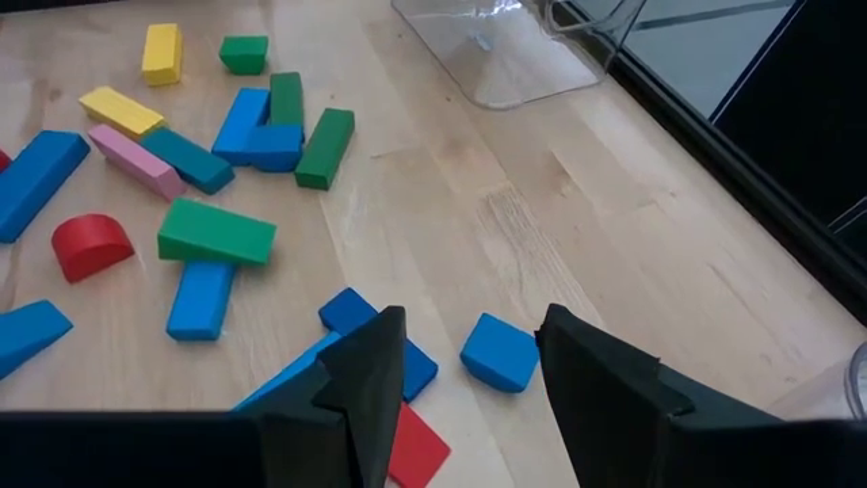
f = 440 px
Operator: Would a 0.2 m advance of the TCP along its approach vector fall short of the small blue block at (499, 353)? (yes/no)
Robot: no
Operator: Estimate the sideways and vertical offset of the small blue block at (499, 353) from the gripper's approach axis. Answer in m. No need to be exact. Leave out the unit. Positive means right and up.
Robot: (+0.02, -0.08)
